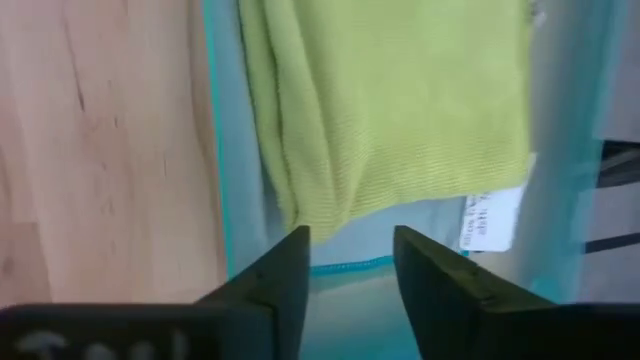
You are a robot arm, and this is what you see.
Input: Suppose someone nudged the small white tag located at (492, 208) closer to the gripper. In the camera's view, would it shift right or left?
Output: Left.
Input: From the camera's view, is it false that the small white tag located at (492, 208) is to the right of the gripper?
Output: No.
